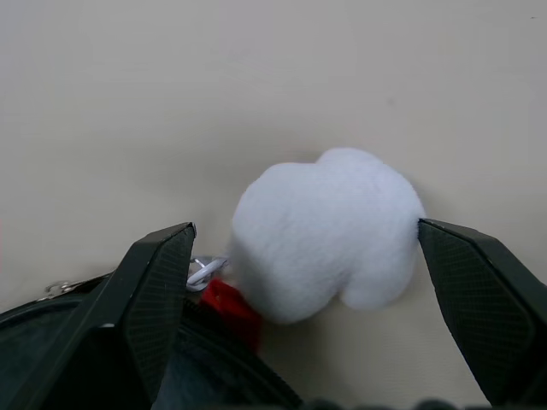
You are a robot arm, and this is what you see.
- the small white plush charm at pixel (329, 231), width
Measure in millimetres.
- About 41 millimetres across.
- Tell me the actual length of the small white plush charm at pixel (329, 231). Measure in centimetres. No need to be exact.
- 6 centimetres.
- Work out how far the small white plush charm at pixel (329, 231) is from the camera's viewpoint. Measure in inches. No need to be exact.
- The depth is 4 inches.
